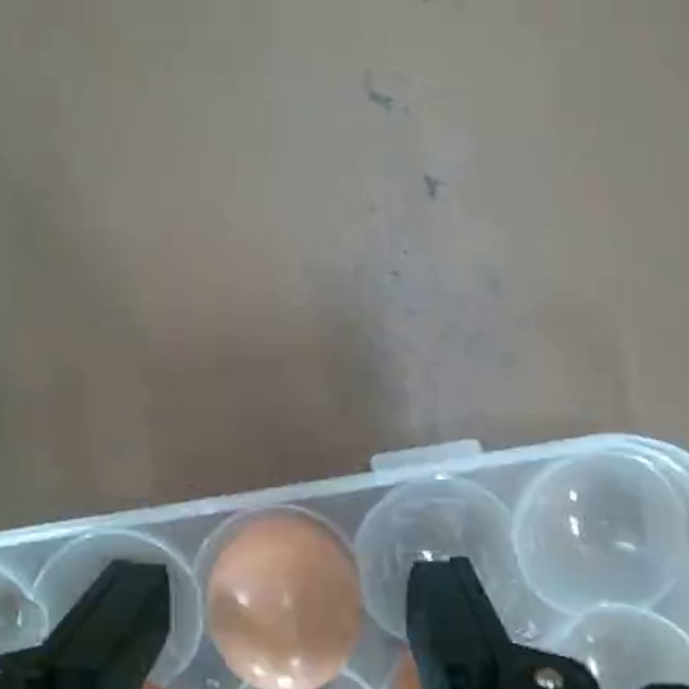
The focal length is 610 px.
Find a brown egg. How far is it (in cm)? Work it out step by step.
Location: (283, 587)
Opposite edges: (207, 604), (360, 604)
Size in pixels = 360 - 207 = 153 px
True size ~ 4.2 cm
Distance from the camera = focal length * true size / size in pixels = 610 * 4.2 / 153 = 16.7 cm
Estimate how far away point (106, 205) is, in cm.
20.0
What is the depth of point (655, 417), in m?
0.20
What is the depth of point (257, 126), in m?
0.20
